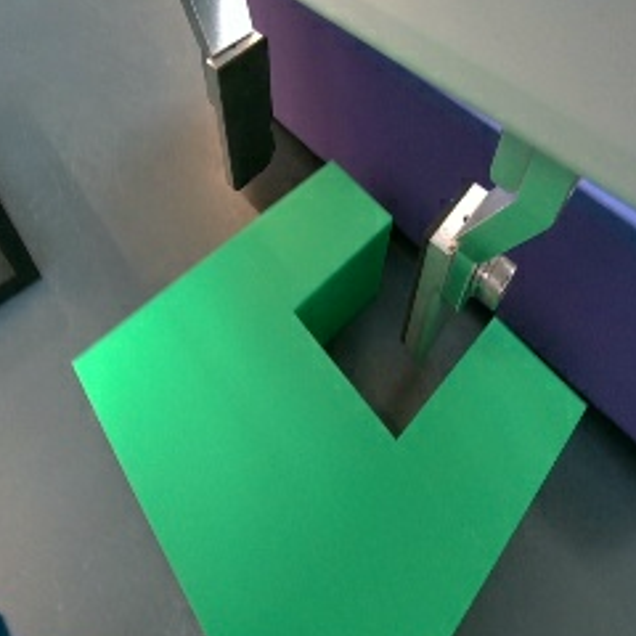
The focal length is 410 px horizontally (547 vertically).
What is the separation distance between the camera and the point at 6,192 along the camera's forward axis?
180 mm

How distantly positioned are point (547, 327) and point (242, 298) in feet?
0.336

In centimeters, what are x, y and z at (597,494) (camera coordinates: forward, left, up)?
(13.3, -8.9, -4.2)

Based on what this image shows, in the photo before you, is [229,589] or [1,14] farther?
[1,14]

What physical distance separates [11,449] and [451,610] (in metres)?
0.134

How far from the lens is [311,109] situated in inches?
7.23

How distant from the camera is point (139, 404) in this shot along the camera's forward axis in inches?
4.15

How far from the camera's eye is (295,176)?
193 millimetres

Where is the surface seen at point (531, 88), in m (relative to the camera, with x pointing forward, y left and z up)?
(0.065, -0.033, 0.027)

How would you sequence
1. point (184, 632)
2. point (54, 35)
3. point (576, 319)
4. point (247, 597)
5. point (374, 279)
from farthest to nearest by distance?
point (54, 35) > point (374, 279) > point (576, 319) > point (184, 632) > point (247, 597)

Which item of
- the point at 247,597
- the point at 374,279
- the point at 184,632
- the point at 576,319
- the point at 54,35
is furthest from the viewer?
the point at 54,35

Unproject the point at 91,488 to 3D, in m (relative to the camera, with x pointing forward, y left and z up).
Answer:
(0.124, 0.070, -0.040)

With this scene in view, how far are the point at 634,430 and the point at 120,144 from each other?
0.742 ft

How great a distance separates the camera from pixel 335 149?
0.183 metres

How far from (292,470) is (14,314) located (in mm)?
123

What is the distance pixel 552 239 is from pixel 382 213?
0.171 ft

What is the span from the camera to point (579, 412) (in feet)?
0.367

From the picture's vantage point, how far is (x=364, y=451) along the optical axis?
10.3 centimetres

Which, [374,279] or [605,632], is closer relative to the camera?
[605,632]

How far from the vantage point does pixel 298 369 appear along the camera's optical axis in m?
0.113

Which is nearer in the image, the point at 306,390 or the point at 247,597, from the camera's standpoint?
the point at 247,597

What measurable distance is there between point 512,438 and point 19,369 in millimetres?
159

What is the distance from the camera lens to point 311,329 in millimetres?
136
